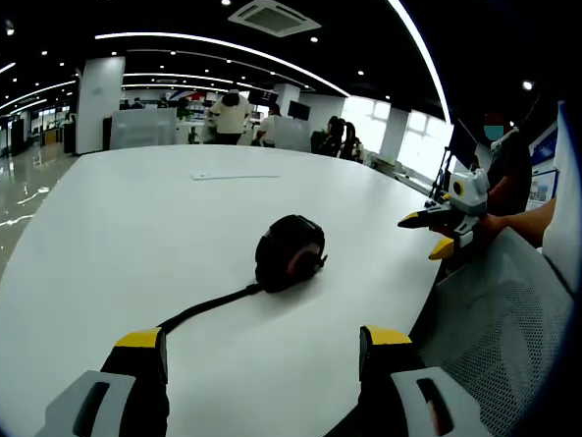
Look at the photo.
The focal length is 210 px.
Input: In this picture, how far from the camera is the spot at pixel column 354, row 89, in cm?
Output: Roughly 531.1 cm.
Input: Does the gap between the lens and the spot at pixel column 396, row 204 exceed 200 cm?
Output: no
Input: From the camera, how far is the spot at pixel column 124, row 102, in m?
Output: The spot at pixel column 124, row 102 sits about 4.037 m away.
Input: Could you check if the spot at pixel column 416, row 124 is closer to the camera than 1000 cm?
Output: yes
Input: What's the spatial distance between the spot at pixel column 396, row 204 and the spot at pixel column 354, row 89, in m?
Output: roughly 6.143 m
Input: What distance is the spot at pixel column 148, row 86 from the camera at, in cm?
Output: Approximately 448.0 cm.
